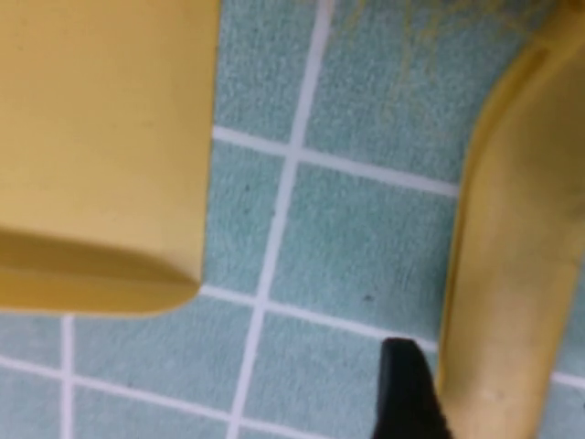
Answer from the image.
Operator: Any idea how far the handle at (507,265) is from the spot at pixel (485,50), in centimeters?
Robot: 4cm
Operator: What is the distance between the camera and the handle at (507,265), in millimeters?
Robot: 119mm
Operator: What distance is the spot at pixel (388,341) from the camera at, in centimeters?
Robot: 11cm
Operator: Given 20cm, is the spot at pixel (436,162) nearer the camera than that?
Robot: yes
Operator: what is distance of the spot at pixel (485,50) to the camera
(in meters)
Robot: 0.11m
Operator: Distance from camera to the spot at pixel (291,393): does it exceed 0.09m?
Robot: yes
